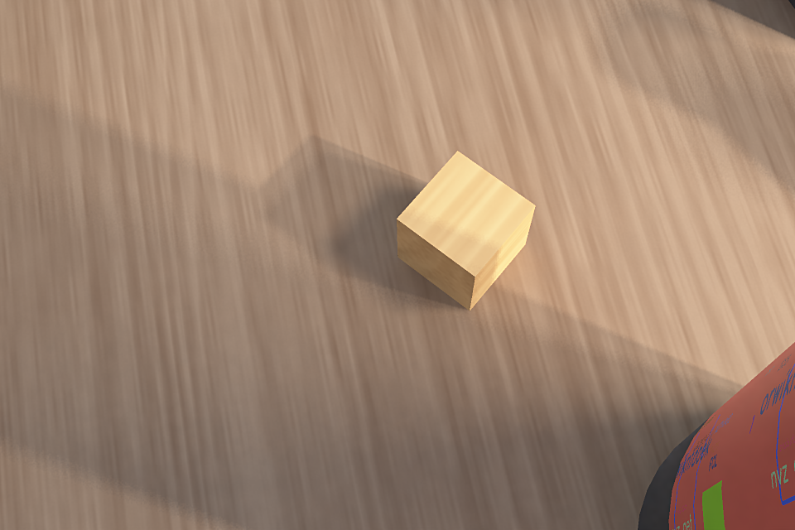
what is distance of the block at pixel (x=463, y=229) to the camera
[A] 47.2 centimeters
[B] 29.8 centimeters
[C] 74.8 centimeters
[D] 118.6 centimeters
B

Is the spot at pixel (x=784, y=477) nearer to the point the photo was taken from than the spot at pixel (x=420, y=264)?
[A] No
[B] Yes
B

Which one is more distant from the lens: the spot at pixel (x=342, y=485) or the spot at pixel (x=511, y=113)?
[A] the spot at pixel (x=511, y=113)
[B] the spot at pixel (x=342, y=485)
A

between the spot at pixel (x=781, y=434) and the spot at pixel (x=710, y=526) which is further from camera
[A] the spot at pixel (x=781, y=434)
[B] the spot at pixel (x=710, y=526)
B

Could you estimate how far the spot at pixel (x=765, y=436) is from the camera?
[A] 9.3 centimeters
[B] 18.8 centimeters
B

